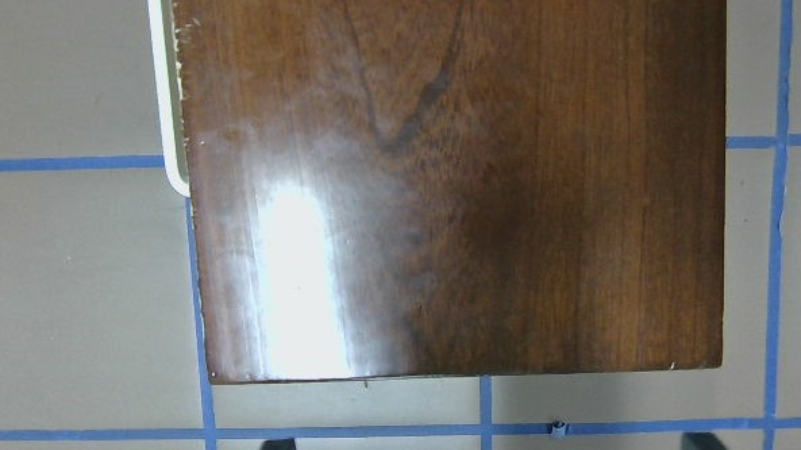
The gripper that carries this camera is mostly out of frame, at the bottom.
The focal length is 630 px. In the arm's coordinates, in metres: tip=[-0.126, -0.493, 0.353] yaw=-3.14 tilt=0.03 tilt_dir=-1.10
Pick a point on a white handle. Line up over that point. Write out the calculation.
White handle: at (157, 39)
Going straight down, the gripper lands at: (467, 314)
Offset right in the image ≈ -0.170 m
Offset up in the image ≈ 0.146 m
Image right, in the arm's axes = (cos(yaw), sin(yaw)) = (cos(-3.14), sin(-3.14)) = (-1.000, -0.002)
Image up, in the arm's axes = (-sin(yaw), cos(yaw)) = (0.002, -1.000)
Move = offset right × image right + offset up × image up = -0.170 × (-1.000, -0.002) + 0.146 × (0.002, -1.000) = (0.170, -0.146) m
Goal = tip + move = (-0.126, -0.493) + (0.170, -0.146) = (0.044, -0.639) m
Length of the move = √(0.170² + (-0.146)²) = 0.224 m
Lined up to begin with (within 0.02 m)? 0.224 ≥ 0.02, so no
